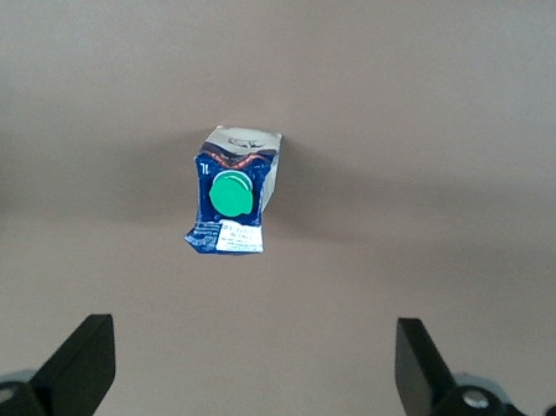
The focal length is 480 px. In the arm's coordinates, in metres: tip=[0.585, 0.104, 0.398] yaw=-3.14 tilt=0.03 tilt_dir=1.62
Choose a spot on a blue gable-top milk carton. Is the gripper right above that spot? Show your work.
Blue gable-top milk carton: at (232, 207)
Going straight down, the gripper lands at: (277, 170)
Error right in the image ≈ -0.033 m
Error up in the image ≈ -0.011 m
Image right, in the arm's axes = (cos(yaw), sin(yaw)) = (cos(-3.14), sin(-3.14)) = (-1.000, -0.002)
Image up, in the arm's axes = (-sin(yaw), cos(yaw)) = (0.002, -1.000)
Move = error right · image right + error up · image up = -0.033 · (-1.000, -0.002) + (-0.011) · (0.002, -1.000) = (0.033, 0.011) m
Target = tip + move = (0.585, 0.104) + (0.033, 0.011) = (0.618, 0.115) m
Distance to move = √(0.033² + 0.011²) = 0.035 m
Lined up (within 0.02 m)? 0.035 ≥ 0.02, so no
